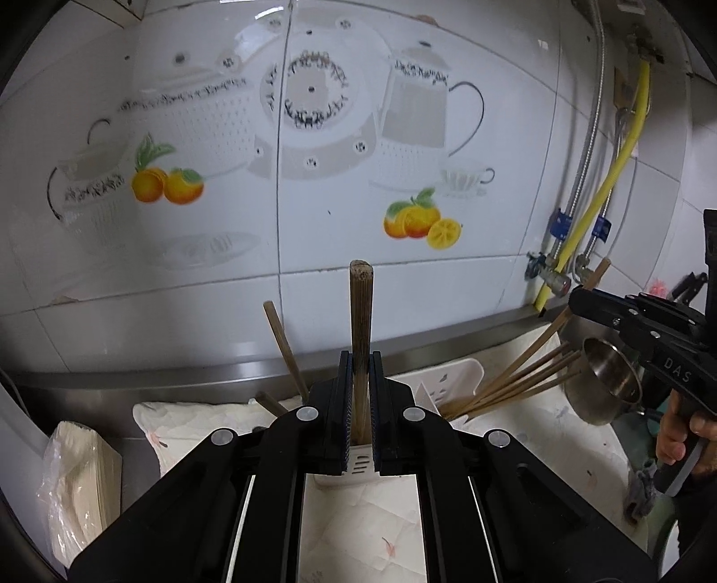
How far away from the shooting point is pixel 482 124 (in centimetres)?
22.7

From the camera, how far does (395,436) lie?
0.238 feet

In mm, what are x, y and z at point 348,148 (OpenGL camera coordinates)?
(-10, 115, -205)

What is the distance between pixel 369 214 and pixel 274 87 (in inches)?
5.51

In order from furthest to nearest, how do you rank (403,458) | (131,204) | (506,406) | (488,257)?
(506,406) > (488,257) > (131,204) > (403,458)

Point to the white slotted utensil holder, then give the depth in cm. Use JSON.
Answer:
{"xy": [453, 381], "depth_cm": 30.0}

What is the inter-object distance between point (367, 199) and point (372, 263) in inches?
2.70

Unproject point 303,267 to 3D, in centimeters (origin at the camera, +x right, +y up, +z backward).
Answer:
(-5.4, 2.1, -25.4)

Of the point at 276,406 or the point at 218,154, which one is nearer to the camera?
the point at 276,406

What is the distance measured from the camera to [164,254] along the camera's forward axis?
0.194 meters

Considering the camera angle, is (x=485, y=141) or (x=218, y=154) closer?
(x=218, y=154)

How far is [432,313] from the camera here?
357mm

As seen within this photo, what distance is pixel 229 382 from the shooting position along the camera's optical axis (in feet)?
0.862

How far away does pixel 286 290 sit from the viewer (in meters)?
0.261

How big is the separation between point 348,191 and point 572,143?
35.4 centimetres

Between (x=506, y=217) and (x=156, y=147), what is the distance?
37.8cm

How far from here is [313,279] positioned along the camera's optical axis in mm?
265

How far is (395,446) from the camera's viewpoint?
0.069 m

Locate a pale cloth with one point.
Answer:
[359,529]
